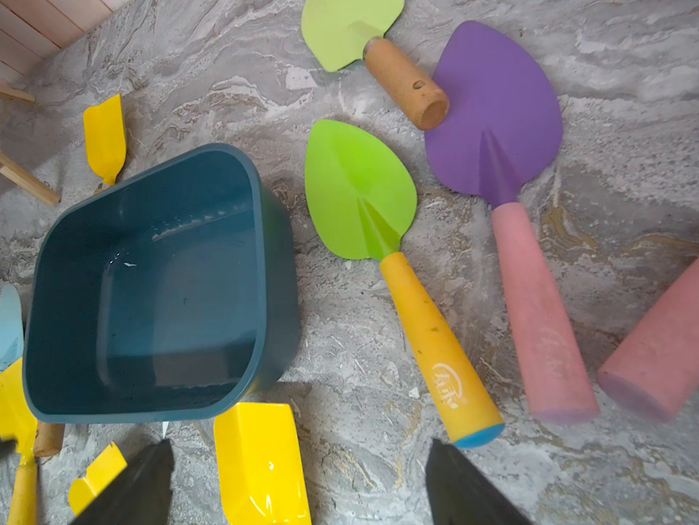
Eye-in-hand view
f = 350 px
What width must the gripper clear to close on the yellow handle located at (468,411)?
0.023 metres

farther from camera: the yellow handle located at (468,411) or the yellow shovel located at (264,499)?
the yellow shovel

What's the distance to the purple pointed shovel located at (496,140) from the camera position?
0.214 metres

